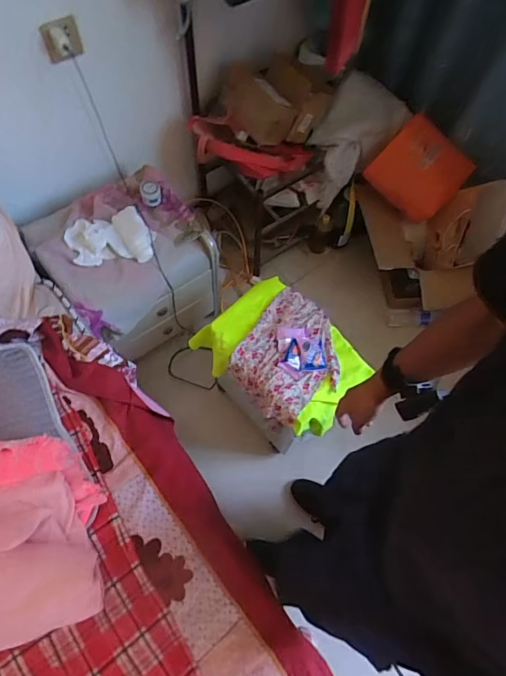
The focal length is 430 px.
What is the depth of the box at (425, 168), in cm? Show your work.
Edge pixels: (449, 139), (391, 205)
True size ≈ 30.0 cm
Size in the image = √((449 - 391)² + (205 - 139)²) = 88 px
Distance from the camera = focal length × true size / size in the image = 430 × 30.0 / 88 = 146.6 cm
